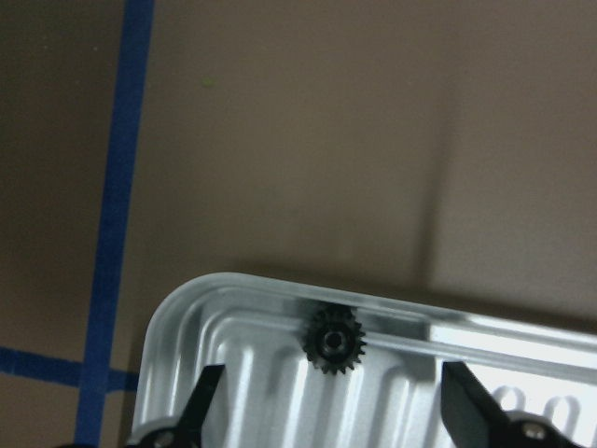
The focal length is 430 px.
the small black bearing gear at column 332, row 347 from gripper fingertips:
2.0 cm
